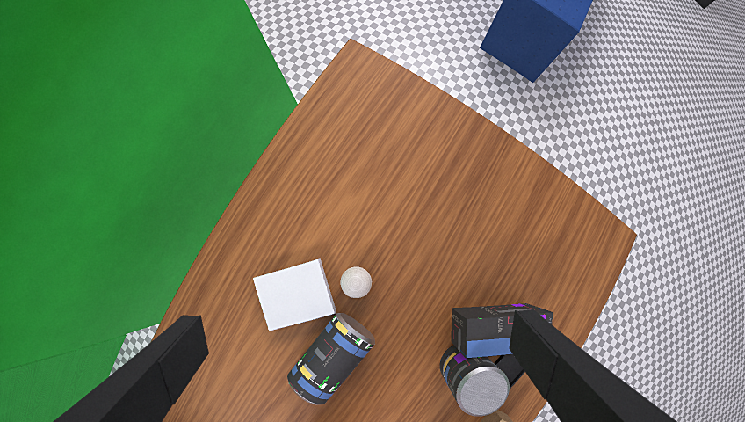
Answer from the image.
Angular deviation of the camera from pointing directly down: 6 deg
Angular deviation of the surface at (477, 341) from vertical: 90 deg
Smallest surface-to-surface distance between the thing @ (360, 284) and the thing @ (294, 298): 19 mm
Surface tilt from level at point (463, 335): 88 deg
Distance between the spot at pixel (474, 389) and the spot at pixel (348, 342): 165 mm
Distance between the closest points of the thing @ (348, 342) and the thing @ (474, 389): 101 mm
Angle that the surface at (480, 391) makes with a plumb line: 90 deg
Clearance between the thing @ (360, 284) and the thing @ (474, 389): 144 mm
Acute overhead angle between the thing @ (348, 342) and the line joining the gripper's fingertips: 51 deg
